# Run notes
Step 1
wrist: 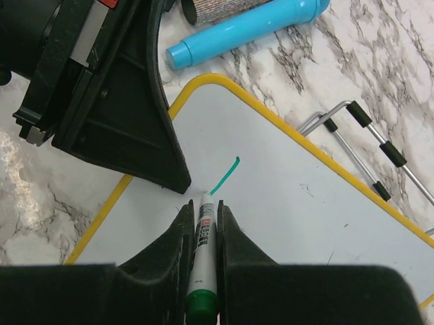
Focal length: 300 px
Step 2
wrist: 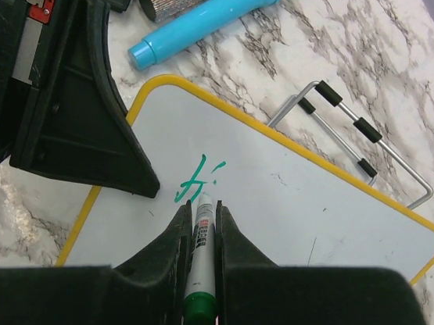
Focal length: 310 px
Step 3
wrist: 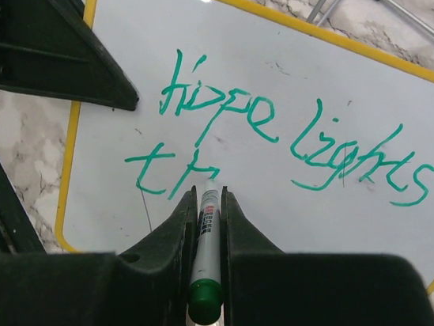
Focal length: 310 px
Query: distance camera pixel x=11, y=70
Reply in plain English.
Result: About 17.0 centimeters.
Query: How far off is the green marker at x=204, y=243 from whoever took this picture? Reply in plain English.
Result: Close to 10.5 centimeters.
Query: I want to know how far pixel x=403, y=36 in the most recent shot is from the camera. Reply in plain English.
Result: It's roughly 29.6 centimeters from the lens.
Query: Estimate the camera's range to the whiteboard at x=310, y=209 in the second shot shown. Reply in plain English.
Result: I'd say 23.6 centimeters.
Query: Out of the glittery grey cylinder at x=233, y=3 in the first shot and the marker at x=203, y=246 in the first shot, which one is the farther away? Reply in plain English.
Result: The glittery grey cylinder, by depth.
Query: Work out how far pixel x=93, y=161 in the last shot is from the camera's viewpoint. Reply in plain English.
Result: Around 20.5 centimeters.
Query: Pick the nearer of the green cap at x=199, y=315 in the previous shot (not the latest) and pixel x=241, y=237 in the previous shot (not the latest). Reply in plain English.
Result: That's the green cap at x=199, y=315 in the previous shot (not the latest).
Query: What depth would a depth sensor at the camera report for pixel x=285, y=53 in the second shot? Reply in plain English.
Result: It's roughly 41.1 centimeters from the lens.
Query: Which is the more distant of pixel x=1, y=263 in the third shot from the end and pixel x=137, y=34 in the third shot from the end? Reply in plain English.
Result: Pixel x=1, y=263 in the third shot from the end lies farther out.
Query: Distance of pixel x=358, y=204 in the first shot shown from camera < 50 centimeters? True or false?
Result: True.
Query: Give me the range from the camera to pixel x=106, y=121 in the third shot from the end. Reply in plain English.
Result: 17.2 centimeters.
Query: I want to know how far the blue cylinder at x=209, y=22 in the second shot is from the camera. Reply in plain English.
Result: It's 36.0 centimeters away.
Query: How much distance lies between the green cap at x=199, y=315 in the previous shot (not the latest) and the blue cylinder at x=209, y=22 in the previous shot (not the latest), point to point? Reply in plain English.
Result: I'd say 34.6 centimeters.
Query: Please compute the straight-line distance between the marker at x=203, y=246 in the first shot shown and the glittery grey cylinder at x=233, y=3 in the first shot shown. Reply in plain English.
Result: I get 33.6 centimeters.
